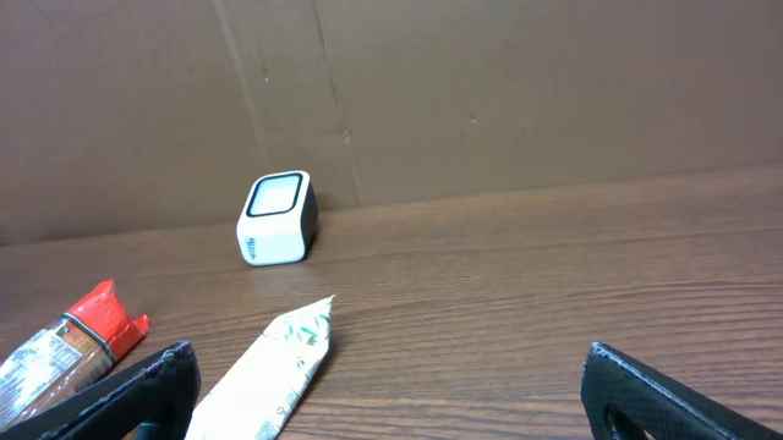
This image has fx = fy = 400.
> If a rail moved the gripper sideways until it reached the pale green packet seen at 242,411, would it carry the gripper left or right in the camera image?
left
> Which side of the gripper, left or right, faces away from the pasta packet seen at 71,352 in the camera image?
right
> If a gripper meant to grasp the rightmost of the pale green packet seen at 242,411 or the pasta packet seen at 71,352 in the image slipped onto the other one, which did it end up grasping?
the pasta packet
